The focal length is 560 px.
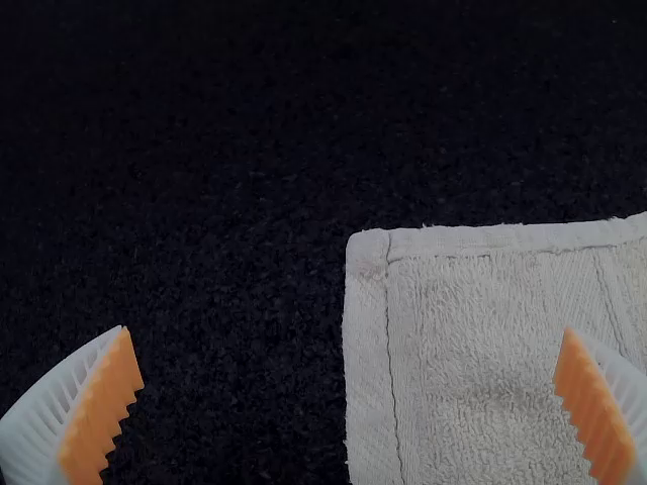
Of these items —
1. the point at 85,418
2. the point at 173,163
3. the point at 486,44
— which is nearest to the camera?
the point at 85,418

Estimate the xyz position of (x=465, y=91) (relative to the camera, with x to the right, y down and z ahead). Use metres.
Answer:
(0.043, -0.061, 0.200)

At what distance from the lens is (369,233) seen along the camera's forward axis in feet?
0.54

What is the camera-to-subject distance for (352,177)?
0.18 meters

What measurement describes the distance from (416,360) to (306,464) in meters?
0.04

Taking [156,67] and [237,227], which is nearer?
[237,227]

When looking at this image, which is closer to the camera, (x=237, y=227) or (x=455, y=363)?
(x=455, y=363)

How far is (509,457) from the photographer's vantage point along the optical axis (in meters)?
0.14

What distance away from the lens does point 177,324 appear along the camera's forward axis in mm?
160

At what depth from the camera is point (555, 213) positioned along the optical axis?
173 mm

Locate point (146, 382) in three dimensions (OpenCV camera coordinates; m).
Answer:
(-0.061, 0.039, 0.151)

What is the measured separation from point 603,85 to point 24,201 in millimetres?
244

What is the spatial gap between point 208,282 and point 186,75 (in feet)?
0.33

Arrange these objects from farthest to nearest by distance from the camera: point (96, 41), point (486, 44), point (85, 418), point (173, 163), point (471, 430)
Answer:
point (96, 41) > point (486, 44) > point (173, 163) > point (471, 430) > point (85, 418)

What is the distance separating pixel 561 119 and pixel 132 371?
16.9cm

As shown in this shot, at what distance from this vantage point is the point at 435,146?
0.616 ft

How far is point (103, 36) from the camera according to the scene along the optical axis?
0.24 meters

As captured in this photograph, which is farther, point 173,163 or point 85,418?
point 173,163

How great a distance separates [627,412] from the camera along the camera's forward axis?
91 mm

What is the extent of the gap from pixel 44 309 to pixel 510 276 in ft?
0.51

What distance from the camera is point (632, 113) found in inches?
7.64

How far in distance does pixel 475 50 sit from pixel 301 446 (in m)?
0.17

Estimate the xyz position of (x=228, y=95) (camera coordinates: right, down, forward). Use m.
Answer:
(-0.048, -0.061, 0.206)
